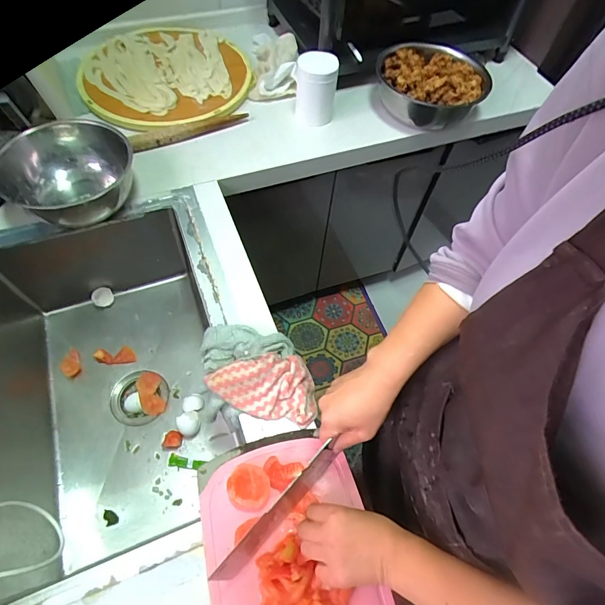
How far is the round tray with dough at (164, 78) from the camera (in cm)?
94.5
